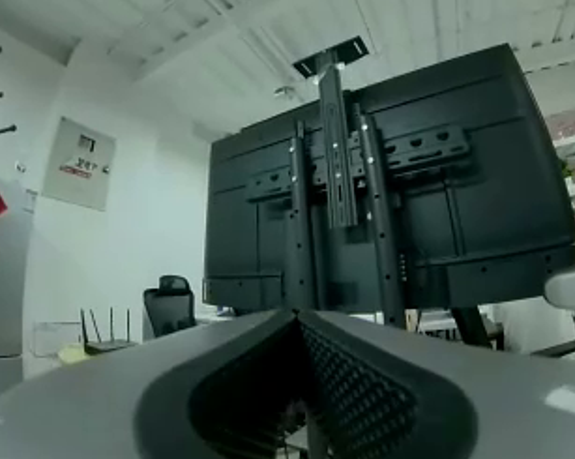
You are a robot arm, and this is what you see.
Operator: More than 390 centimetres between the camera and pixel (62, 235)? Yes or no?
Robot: no
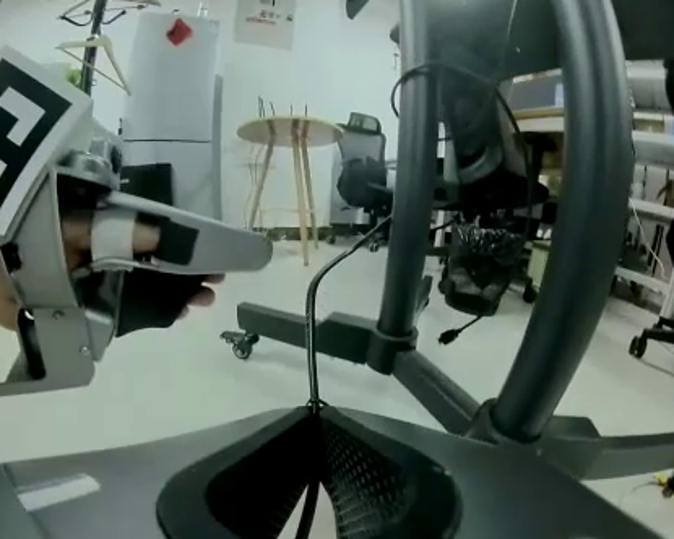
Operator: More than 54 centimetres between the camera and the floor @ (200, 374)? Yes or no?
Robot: no
